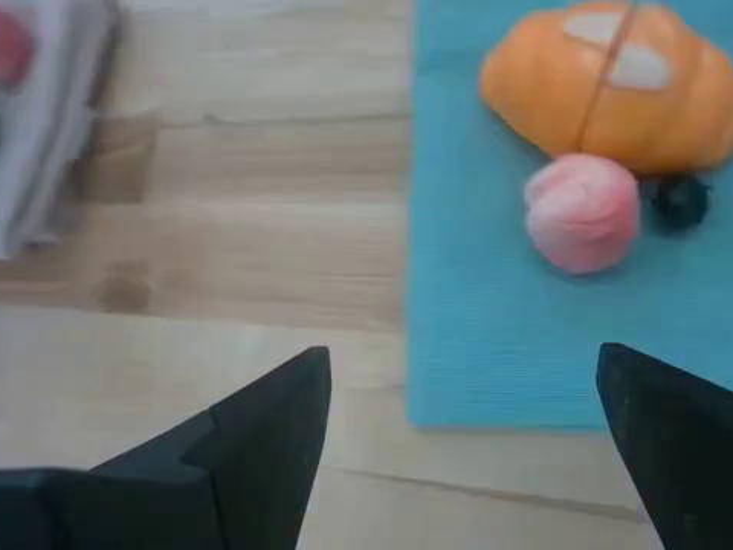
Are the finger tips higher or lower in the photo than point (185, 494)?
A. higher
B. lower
A
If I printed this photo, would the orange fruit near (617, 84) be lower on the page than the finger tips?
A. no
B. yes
A
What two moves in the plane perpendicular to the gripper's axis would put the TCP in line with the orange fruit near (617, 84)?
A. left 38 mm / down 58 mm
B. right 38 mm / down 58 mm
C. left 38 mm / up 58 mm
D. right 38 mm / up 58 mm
D
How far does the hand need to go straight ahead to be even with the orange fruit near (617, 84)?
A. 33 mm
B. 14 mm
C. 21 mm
A
